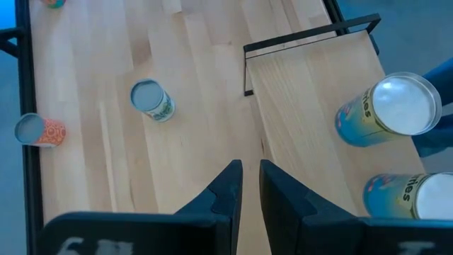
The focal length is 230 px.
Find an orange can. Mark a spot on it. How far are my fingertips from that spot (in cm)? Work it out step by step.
Where the fingertips would meet: at (249, 169), depth ≈ 11.0 cm
Orange can: at (39, 132), depth ≈ 45.8 cm
Forward = object depth - fingertip depth = 45.8 - 11.0 = 34.8 cm
Right of the fingertips ≈ -39.1 cm
Down from the fingertips ≈ -1.4 cm
Distance = √(forward² + right² + down²) = √(34.8² + (-39.1)² + (-1.4)²) = 52.4 cm
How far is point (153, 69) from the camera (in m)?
0.533
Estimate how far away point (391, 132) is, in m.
0.238
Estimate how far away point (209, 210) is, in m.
0.060
